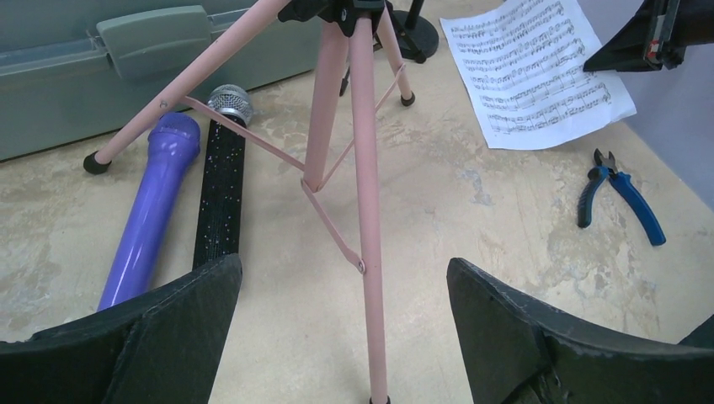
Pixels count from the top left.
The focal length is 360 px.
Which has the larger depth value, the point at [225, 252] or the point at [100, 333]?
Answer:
point at [225, 252]
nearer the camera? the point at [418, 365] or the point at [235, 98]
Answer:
point at [418, 365]
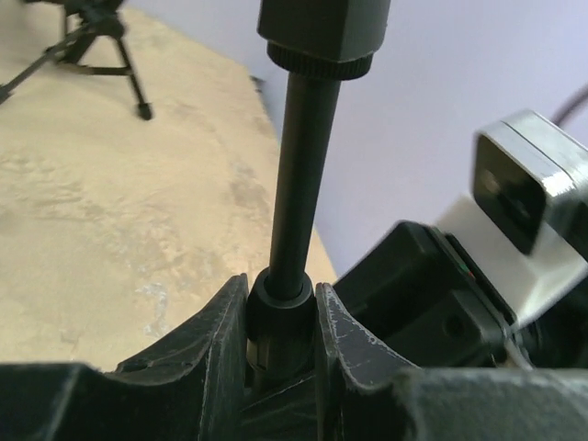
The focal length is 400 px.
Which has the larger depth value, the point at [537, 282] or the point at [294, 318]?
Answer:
point at [537, 282]
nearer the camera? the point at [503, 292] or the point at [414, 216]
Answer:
point at [503, 292]
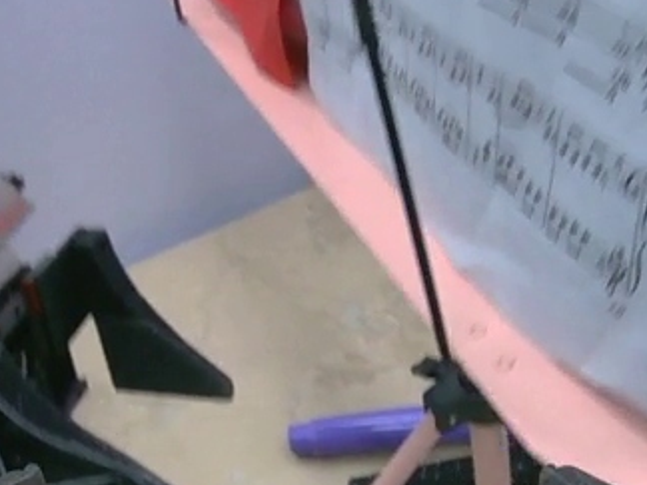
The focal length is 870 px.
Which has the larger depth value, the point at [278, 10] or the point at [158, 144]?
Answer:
point at [158, 144]
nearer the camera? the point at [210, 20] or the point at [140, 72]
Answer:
point at [210, 20]
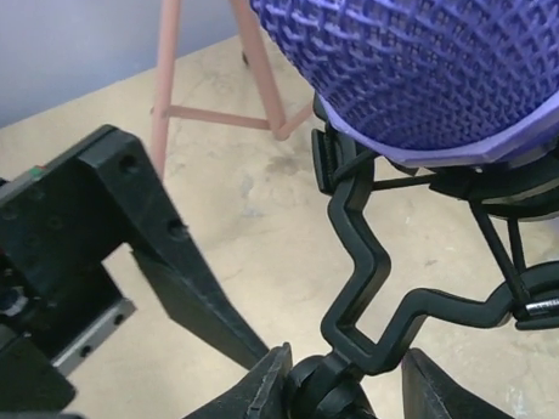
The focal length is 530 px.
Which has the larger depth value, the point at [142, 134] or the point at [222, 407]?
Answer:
point at [142, 134]
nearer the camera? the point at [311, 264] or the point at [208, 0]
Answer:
point at [311, 264]
